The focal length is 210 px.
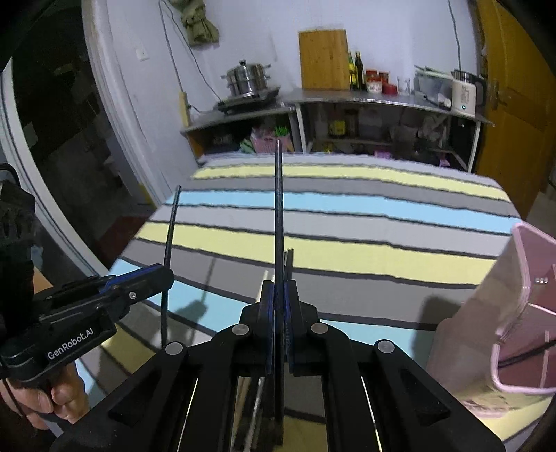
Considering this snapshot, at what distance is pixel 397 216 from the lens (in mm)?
243

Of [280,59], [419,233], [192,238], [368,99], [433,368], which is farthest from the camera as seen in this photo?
[280,59]

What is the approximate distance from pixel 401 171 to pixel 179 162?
1.129 m

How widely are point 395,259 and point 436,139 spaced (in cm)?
119.6

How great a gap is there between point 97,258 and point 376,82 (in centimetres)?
163.0

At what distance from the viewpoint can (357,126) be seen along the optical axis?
1.043 meters

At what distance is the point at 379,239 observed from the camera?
0.224 meters

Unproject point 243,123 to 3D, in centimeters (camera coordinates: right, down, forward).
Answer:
(-17.5, -60.1, 104.9)

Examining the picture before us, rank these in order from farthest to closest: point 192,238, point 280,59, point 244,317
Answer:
point 280,59, point 192,238, point 244,317

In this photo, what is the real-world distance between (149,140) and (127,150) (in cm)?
14.4

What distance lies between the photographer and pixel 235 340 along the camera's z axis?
0.226 feet

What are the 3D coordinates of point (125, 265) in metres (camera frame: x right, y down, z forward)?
(-0.235, 0.050, 0.276)

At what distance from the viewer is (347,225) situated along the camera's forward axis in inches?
9.85

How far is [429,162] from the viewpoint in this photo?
831 mm

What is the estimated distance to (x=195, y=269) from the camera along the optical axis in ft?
0.815

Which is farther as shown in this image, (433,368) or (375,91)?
(375,91)

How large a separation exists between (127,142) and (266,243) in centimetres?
106.1

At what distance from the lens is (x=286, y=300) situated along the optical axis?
9.8cm

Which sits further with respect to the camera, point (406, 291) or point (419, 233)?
point (419, 233)

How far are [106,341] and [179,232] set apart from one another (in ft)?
0.651

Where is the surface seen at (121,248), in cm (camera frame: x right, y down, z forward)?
(-126.2, 12.0, 142.9)

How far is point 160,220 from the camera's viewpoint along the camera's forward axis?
1.114ft
